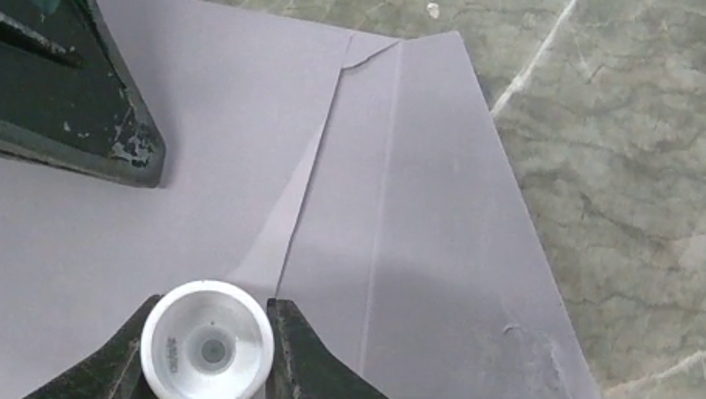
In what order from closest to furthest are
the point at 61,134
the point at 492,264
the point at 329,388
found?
1. the point at 329,388
2. the point at 61,134
3. the point at 492,264

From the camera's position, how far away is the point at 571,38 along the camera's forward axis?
223 millimetres

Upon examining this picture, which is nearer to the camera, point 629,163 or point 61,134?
point 61,134

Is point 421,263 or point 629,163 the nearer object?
point 421,263

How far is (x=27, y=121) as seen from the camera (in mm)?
139

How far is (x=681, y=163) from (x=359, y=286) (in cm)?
10.6

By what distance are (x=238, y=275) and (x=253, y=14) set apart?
0.266ft

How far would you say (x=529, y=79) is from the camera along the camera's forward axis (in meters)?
0.215

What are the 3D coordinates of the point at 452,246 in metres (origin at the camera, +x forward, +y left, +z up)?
(0.192, -0.027, -0.013)

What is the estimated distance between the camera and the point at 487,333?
0.611 ft

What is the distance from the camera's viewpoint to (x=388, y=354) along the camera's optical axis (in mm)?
178

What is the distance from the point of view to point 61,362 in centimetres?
15.9

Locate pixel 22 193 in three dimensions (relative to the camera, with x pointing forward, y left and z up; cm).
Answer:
(17.2, 9.0, 0.2)

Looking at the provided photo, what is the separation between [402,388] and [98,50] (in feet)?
0.374

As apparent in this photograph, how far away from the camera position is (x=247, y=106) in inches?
7.58

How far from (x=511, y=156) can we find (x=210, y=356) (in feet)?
0.396

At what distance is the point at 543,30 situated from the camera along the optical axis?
22.2 centimetres

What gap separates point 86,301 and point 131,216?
2.6 cm

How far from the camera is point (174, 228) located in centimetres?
17.6

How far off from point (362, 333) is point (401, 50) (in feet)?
0.284

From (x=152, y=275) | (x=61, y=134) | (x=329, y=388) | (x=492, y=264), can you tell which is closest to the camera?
(x=329, y=388)

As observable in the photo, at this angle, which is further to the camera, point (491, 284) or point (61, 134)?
point (491, 284)

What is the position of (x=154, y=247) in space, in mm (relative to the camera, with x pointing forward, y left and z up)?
(174, 53, -13)
